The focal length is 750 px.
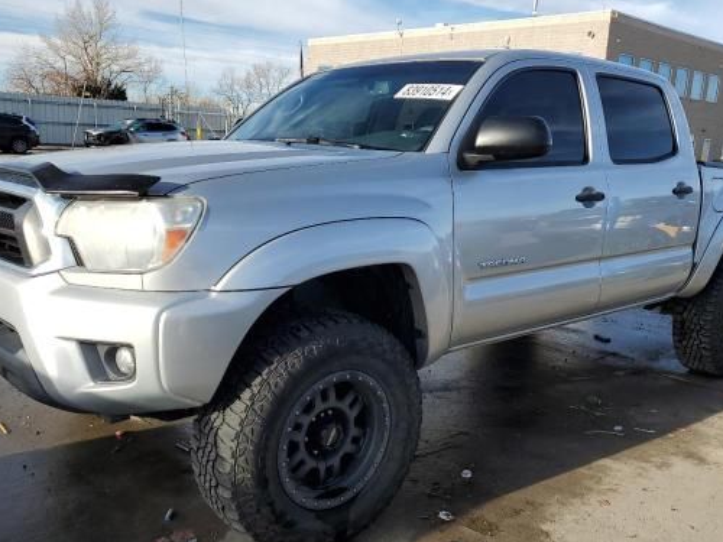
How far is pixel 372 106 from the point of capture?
364 cm

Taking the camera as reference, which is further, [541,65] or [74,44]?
[74,44]

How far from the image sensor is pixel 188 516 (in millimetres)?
3070

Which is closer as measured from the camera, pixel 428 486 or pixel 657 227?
pixel 428 486

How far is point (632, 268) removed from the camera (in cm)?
415

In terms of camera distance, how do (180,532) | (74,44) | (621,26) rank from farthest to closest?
(74,44) → (621,26) → (180,532)

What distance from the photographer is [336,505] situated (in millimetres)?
2796

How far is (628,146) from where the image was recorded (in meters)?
4.24

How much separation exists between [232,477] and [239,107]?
4195cm

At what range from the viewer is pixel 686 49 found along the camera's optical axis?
4021cm

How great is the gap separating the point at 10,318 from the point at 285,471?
109cm

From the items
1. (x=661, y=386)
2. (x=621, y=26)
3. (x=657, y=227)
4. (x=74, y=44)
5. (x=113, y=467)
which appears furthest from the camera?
(x=74, y=44)

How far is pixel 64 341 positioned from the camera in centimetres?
243

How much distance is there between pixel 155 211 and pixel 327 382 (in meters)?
0.85

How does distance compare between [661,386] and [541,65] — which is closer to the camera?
[541,65]

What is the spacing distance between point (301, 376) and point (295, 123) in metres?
1.70

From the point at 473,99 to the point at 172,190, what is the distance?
152 centimetres

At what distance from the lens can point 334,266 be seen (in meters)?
2.68

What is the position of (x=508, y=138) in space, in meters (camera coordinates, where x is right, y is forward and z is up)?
(0.60, 3.07, 0.54)

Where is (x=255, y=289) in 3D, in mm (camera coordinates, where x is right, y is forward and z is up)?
(-351, 2474, -63)

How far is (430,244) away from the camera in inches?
118

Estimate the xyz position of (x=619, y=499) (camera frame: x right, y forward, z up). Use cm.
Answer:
(118, 336, -104)

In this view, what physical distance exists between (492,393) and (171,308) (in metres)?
2.88
